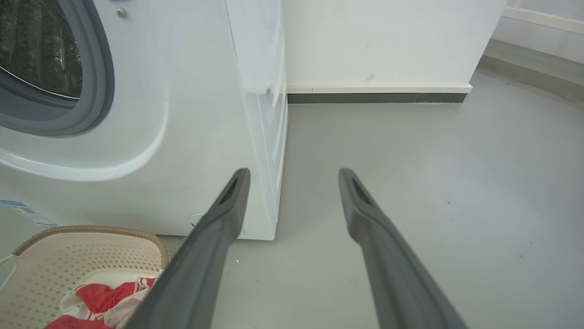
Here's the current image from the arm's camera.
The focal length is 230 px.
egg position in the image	No egg in this image.
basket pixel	<68, 255>
